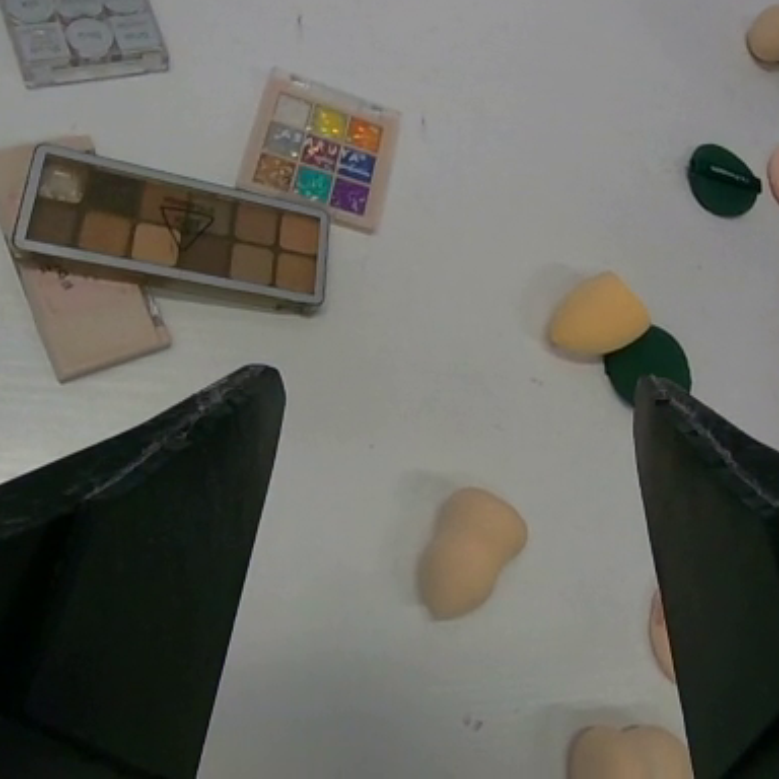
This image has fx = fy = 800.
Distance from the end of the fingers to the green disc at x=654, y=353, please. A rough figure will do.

309 mm

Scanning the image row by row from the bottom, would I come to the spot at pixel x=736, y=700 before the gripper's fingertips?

yes

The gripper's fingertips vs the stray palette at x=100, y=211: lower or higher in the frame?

lower

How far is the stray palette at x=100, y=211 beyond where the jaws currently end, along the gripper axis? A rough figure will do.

160 mm

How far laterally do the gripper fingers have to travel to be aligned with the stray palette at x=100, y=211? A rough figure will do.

left by 159 mm

